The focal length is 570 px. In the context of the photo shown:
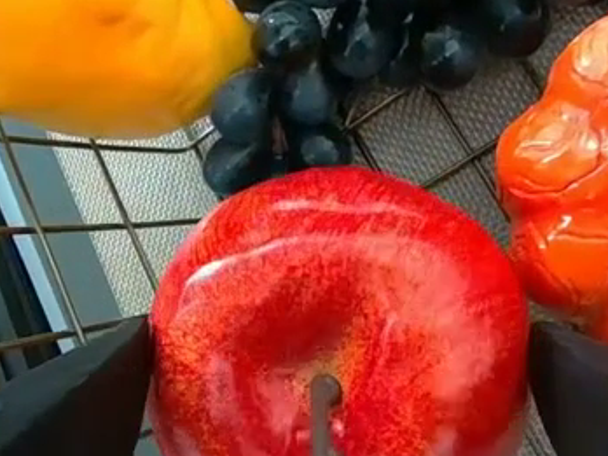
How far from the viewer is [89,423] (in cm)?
7.9

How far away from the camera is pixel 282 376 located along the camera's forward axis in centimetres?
10.0

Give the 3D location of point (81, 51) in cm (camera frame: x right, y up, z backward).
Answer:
(-5.0, 3.9, -12.6)

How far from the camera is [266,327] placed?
0.325 feet

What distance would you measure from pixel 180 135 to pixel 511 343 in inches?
5.76

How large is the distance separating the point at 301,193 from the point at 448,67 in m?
0.065

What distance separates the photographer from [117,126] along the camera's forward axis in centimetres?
14.9

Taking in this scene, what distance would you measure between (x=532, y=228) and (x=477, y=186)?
0.181ft

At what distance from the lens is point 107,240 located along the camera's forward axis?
212 mm

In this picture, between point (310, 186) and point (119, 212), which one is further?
point (119, 212)

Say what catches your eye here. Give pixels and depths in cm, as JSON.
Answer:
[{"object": "red apple", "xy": [338, 364], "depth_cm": 9.9}, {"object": "yellow mango", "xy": [6, 14], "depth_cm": 11.5}]

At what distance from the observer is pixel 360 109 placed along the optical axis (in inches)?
7.28

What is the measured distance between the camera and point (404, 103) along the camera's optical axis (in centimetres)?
18.1

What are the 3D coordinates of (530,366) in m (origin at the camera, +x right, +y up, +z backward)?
(0.042, -0.026, -0.106)

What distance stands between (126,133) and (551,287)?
113 mm

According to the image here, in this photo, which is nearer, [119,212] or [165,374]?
[165,374]

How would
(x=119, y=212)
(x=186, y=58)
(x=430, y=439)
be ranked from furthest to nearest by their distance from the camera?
(x=119, y=212) > (x=186, y=58) > (x=430, y=439)

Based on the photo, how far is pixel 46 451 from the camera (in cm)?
6.7
